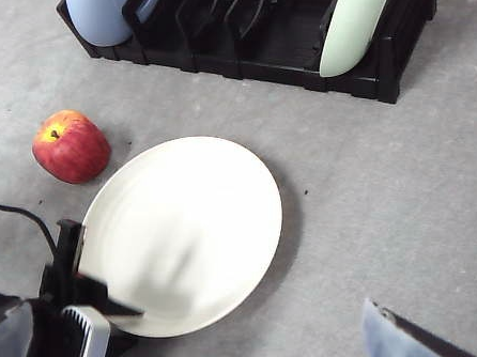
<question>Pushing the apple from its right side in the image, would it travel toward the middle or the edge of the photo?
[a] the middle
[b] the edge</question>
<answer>[b]</answer>
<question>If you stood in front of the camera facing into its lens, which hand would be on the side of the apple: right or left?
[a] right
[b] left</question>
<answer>[a]</answer>
